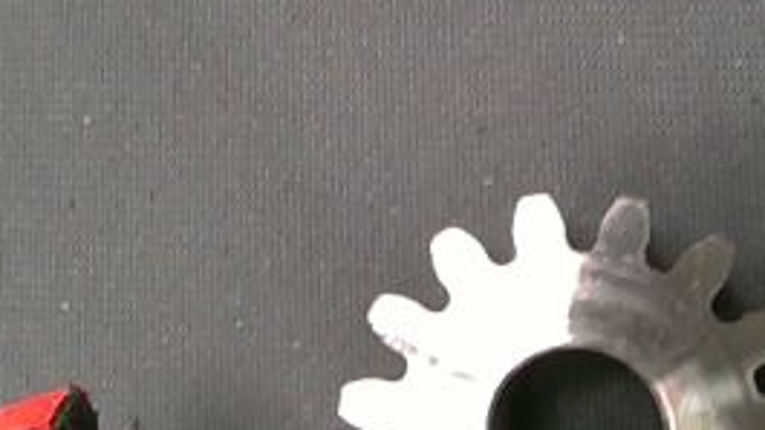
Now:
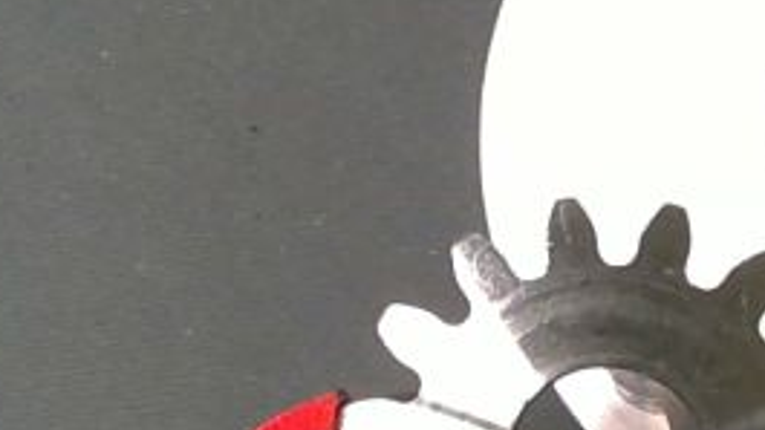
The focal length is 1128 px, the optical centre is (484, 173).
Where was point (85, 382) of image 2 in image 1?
out of view
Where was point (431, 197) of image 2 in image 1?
out of view
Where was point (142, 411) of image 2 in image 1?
out of view
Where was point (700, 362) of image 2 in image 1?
on the gripper
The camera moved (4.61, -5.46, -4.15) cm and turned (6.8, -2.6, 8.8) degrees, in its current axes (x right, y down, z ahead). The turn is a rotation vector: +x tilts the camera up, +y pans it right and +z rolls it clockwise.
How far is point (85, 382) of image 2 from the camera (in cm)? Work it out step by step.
In image 1: out of view, so can't triangulate
Estimated depth ~ 17.5 cm
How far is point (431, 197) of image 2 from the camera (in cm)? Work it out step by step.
In image 1: out of view, so can't triangulate
Estimated depth ~ 17.1 cm
